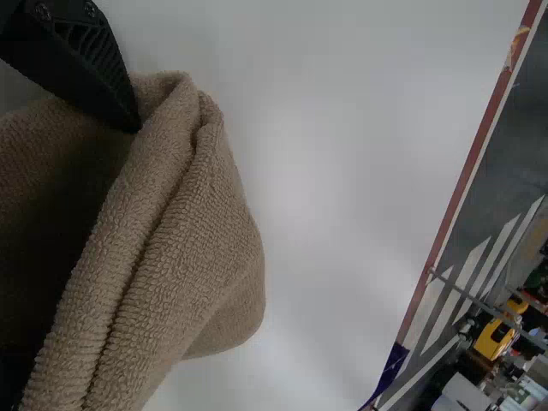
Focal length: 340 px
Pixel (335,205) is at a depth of 13.3 inches.
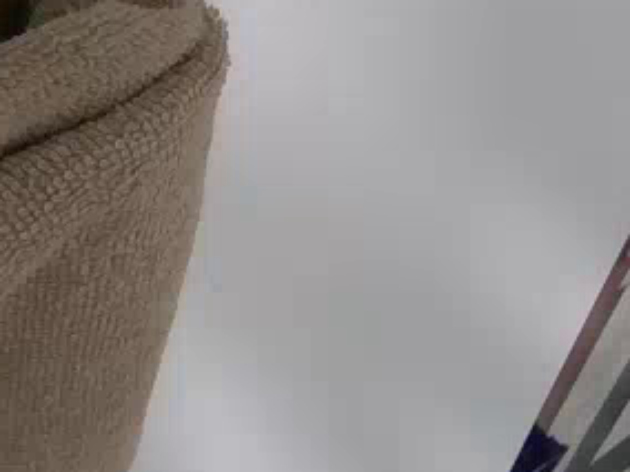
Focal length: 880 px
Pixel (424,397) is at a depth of 22.8 inches.
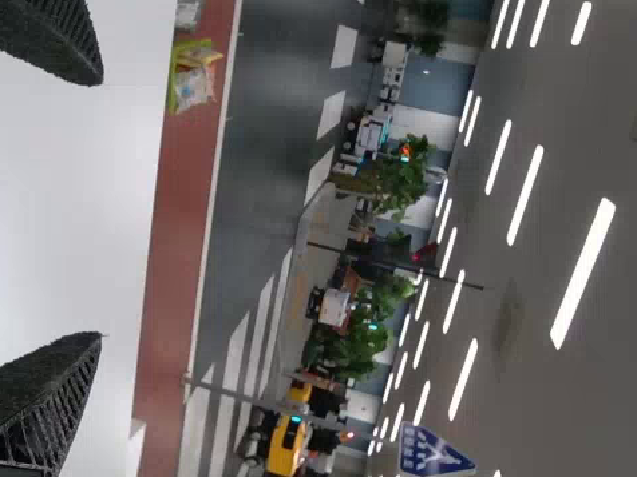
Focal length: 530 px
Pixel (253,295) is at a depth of 211.1 inches.
